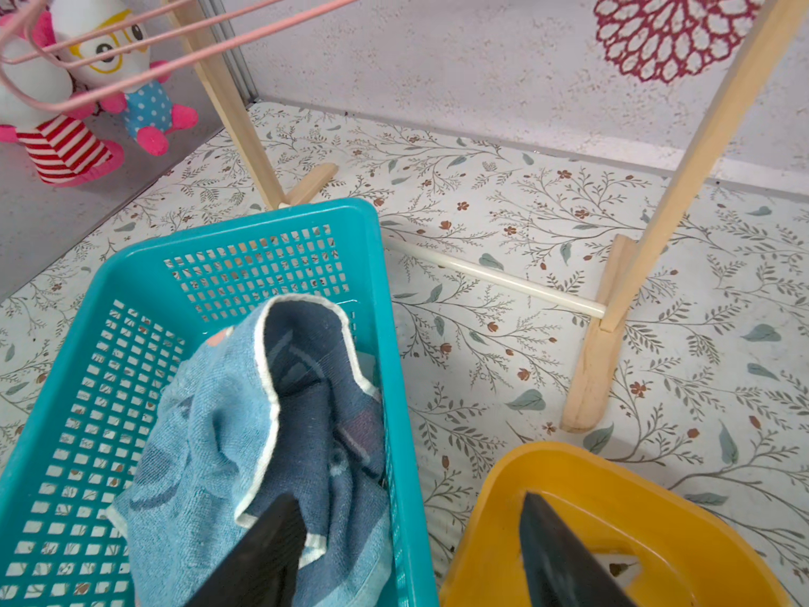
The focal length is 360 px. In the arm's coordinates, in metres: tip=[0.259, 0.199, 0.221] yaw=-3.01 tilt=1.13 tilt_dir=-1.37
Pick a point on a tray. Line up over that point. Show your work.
Tray: at (648, 519)
Where the gripper would land: (452, 577)
Gap right in the image ≈ 0.133 m
Gap up in the image ≈ 0.028 m
Image right, in the arm's axes = (cos(yaw), sin(yaw)) = (cos(-3.01), sin(-3.01)) = (-0.991, -0.131)
Image up, in the arm's axes = (-sin(yaw), cos(yaw)) = (0.131, -0.991)
Move = gap right × image right + gap up × image up = 0.133 × (-0.991, -0.131) + 0.028 × (0.131, -0.991) = (-0.128, -0.045) m
Goal = tip + move = (0.259, 0.199) + (-0.128, -0.045) = (0.131, 0.154) m
Distance to move = √((-0.128)² + (-0.045)²) = 0.136 m
Already lined up (within 0.02 m)? 0.136 ≥ 0.02, so no
